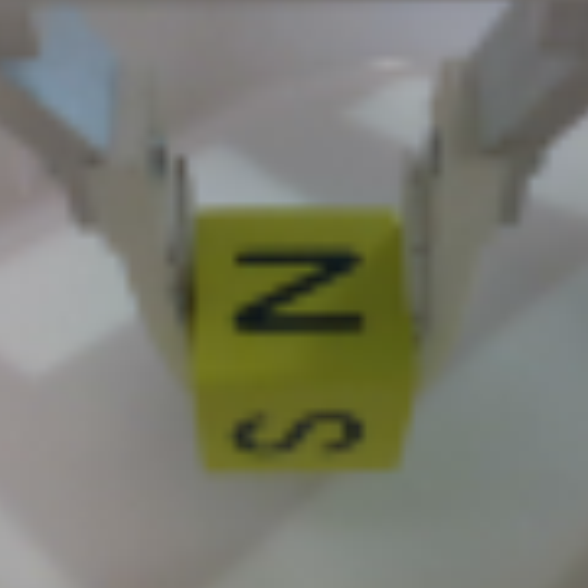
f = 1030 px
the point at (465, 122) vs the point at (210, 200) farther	the point at (210, 200)
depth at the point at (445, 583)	18.7cm
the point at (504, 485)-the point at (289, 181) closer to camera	the point at (504, 485)
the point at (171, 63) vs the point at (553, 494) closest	the point at (553, 494)
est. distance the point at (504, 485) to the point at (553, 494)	1.0cm
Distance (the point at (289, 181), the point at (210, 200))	2.4cm
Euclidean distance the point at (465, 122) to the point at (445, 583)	8.8cm
